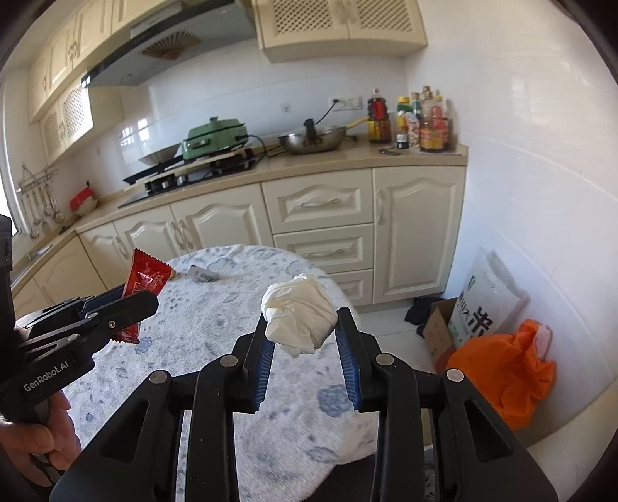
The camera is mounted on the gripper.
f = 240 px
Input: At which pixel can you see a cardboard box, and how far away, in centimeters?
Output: (437, 328), 83.8cm
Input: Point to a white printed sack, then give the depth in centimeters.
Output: (483, 309), 58.4cm
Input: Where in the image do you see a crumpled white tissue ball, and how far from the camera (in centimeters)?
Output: (299, 319), 9.4cm
